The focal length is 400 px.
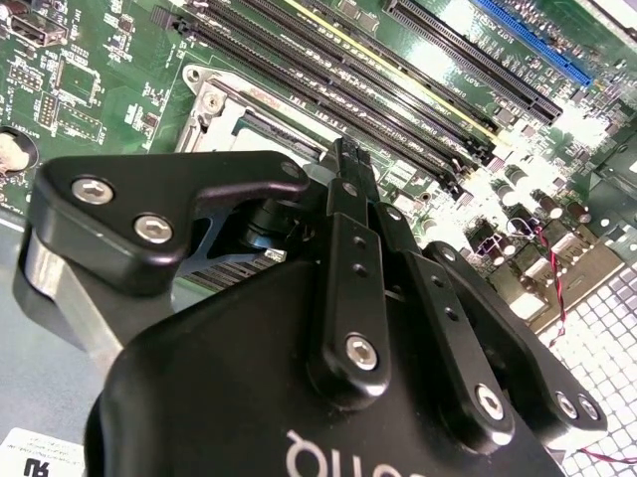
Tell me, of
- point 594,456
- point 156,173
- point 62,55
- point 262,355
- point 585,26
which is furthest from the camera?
point 62,55

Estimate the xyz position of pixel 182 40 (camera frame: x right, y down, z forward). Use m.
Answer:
(-0.058, -0.085, 0.169)

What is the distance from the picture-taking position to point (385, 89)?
0.177 m

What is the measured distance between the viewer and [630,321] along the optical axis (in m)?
0.171

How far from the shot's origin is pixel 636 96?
150 millimetres

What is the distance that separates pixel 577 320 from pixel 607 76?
11.4 centimetres

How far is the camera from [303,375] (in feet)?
0.222

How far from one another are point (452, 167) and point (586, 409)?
0.125m

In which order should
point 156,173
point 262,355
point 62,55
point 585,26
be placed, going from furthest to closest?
point 62,55
point 585,26
point 156,173
point 262,355

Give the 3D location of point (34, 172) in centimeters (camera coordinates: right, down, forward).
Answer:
(-14.8, -3.4, 20.5)

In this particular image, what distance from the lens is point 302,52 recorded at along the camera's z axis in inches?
6.62

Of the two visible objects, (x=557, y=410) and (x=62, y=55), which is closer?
(x=557, y=410)

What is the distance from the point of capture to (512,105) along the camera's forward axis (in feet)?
0.593

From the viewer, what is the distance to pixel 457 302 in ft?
0.323

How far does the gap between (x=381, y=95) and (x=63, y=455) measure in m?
0.198

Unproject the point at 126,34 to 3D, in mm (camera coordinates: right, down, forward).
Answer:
(-82, -88, 168)

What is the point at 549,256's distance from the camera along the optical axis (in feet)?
0.622

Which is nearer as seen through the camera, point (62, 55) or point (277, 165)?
point (277, 165)

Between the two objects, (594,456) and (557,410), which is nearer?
(557,410)

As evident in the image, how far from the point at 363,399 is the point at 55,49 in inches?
7.76

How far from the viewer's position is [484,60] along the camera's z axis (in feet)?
0.532

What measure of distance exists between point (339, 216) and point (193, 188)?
0.038 meters

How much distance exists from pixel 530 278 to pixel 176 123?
202 mm
